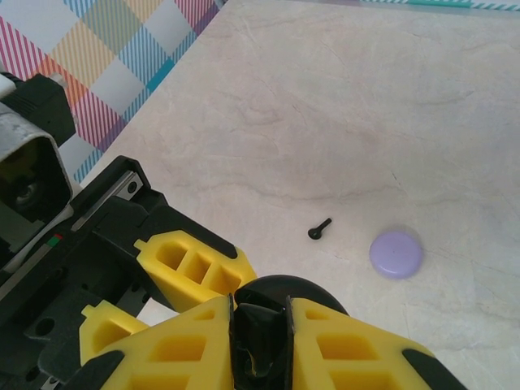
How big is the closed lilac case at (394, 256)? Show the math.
Physical span: about 5.0 cm
Edge pixels: (386, 275), (407, 232)
Apparent span = sqrt((407 - 386)^2 + (275 - 232)^2) = 48 px
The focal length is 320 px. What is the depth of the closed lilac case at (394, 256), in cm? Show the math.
Distance = focal length * physical span / apparent span = 320 * 5.0 / 48 = 33.3 cm
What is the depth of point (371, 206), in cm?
36.9
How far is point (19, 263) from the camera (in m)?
0.12
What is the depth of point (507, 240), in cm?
30.1
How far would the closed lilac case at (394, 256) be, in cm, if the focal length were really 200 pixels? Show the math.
Distance = focal length * physical span / apparent span = 200 * 5.0 / 48 = 20.8 cm
